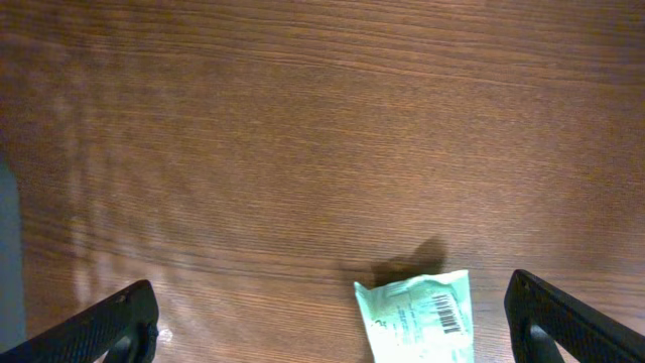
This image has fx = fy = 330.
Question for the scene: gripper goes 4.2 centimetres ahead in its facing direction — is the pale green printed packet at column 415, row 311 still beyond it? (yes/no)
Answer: yes
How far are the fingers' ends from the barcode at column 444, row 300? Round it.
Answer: approximately 16 centimetres
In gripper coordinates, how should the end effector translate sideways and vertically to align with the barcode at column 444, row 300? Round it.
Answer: 8 centimetres to the right; 10 centimetres down
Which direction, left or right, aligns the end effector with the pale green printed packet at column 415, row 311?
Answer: right
